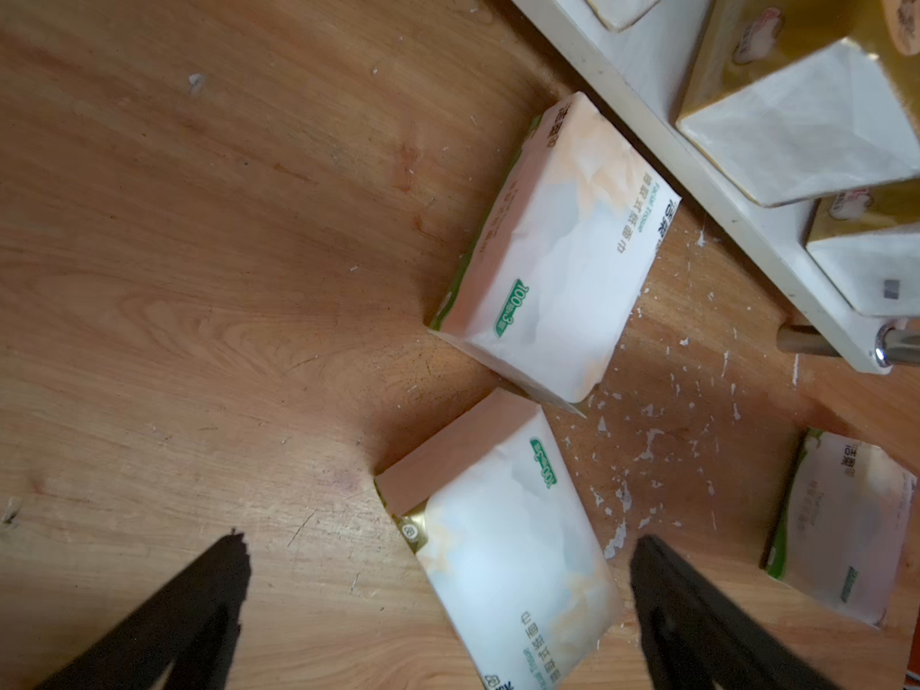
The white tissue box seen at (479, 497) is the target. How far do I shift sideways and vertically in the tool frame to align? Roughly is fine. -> 1 inch to the right, 2 inches down
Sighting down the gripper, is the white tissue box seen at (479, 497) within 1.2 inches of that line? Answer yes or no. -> No
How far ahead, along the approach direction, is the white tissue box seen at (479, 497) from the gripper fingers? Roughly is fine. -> 3 inches
